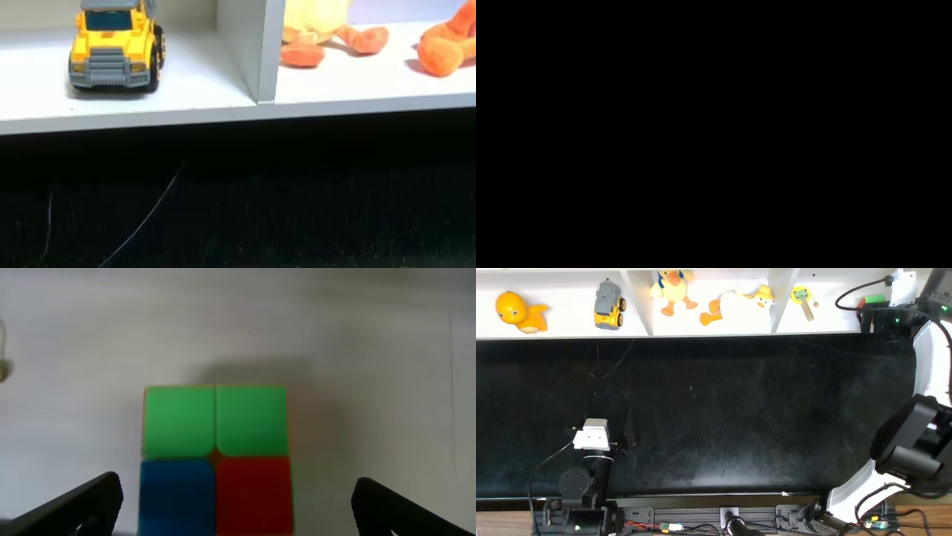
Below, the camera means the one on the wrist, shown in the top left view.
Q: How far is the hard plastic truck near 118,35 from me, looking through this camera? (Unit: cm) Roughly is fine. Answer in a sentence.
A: The depth is 29 cm.
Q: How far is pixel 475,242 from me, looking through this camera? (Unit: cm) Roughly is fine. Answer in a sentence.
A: The depth is 34 cm.
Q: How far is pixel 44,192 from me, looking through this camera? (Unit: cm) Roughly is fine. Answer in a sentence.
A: The depth is 35 cm.
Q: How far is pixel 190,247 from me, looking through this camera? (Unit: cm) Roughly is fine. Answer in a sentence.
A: The depth is 31 cm.
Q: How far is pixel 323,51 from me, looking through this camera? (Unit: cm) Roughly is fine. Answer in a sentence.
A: The depth is 37 cm.
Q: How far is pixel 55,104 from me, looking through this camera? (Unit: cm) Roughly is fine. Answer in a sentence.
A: The depth is 29 cm.
